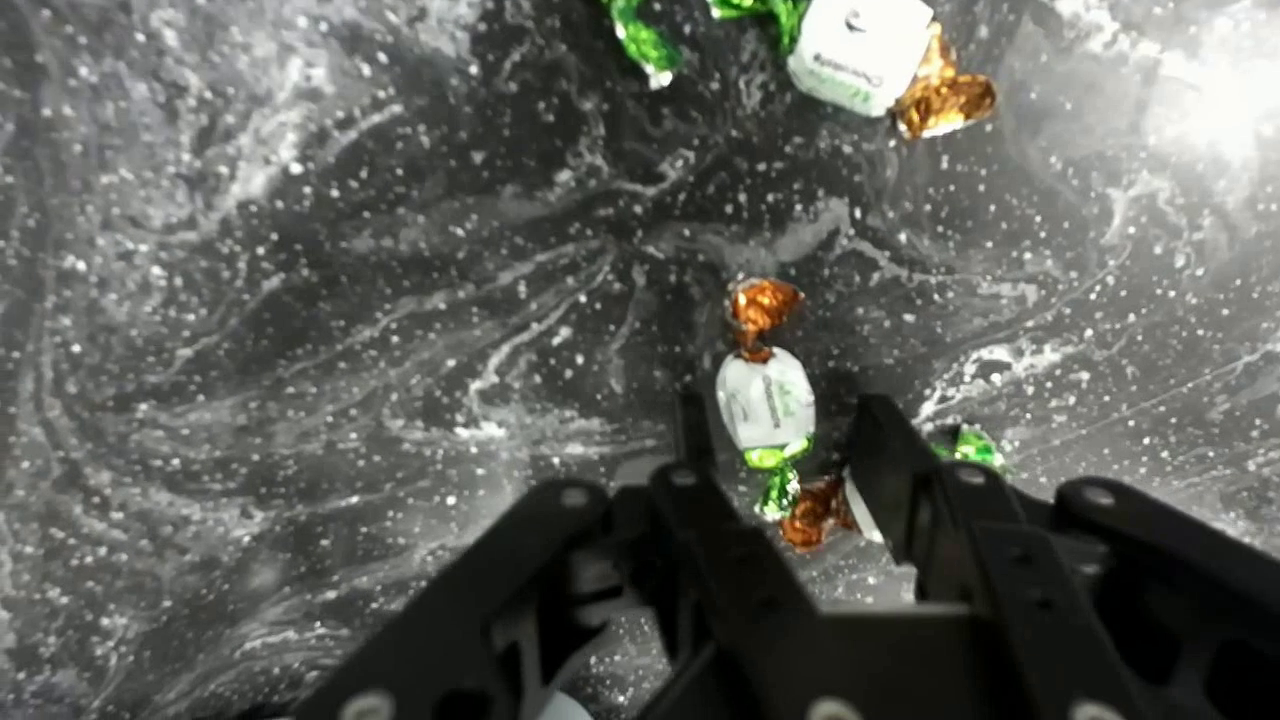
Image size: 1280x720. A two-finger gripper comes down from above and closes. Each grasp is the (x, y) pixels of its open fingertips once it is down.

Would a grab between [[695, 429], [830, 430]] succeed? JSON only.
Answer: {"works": true}

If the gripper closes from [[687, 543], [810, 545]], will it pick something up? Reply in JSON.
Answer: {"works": false, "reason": "misses"}

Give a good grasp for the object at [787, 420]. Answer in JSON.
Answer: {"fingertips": [[635, 434], [900, 412]]}

